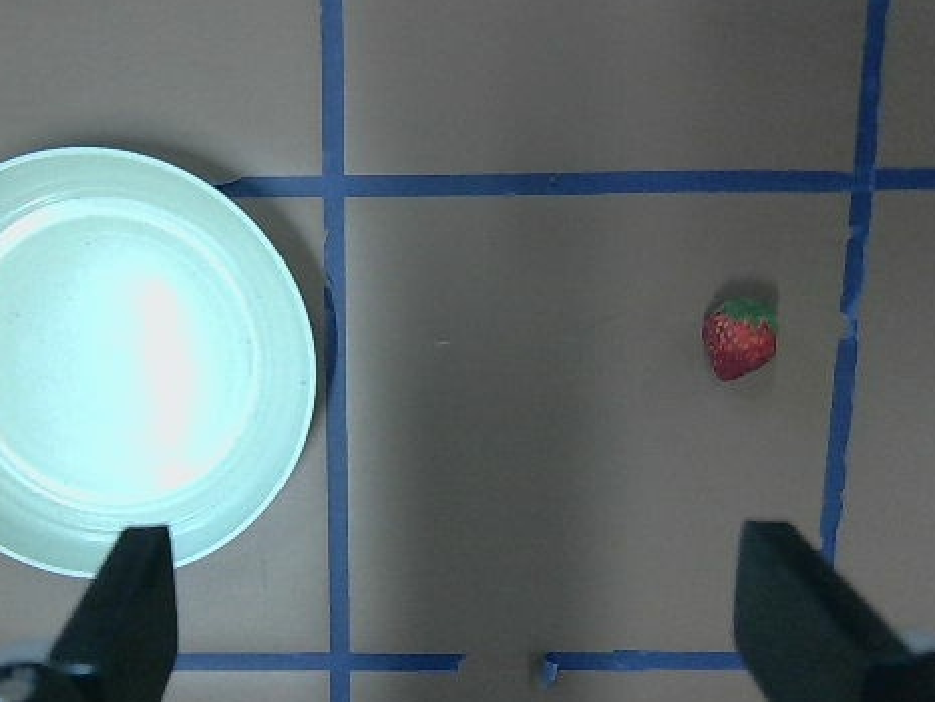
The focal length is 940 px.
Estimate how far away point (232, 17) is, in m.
0.412
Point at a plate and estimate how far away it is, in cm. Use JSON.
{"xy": [95, 353], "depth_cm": 43.6}
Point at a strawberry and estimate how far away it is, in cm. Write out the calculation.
Location: (738, 332)
Edges: (729, 300), (754, 368)
Apparent size = sqrt((754 - 729)**2 + (368 - 300)**2) = 72 px
Actual size ~ 3.1 cm
Distance = focal length * actual size / apparent size = 940 * 3.1 / 72 = 40.5 cm
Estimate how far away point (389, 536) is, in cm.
45.7
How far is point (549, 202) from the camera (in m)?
0.425
